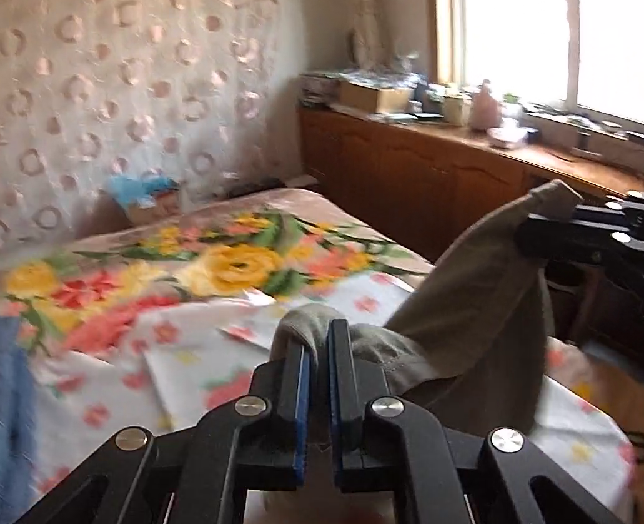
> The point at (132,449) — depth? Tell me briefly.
The point at (132,449) lies at roughly 6 centimeters from the camera.
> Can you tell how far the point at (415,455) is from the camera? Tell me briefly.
Looking through the camera, the point at (415,455) is about 6 centimeters away.
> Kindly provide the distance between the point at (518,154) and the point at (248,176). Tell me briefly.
Taking depth into account, the point at (518,154) and the point at (248,176) are 143 centimeters apart.
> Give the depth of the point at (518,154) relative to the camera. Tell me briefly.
Looking through the camera, the point at (518,154) is about 125 centimeters away.
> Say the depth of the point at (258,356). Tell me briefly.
The range from the camera to the point at (258,356) is 44 centimeters.
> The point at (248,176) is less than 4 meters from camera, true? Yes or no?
Yes
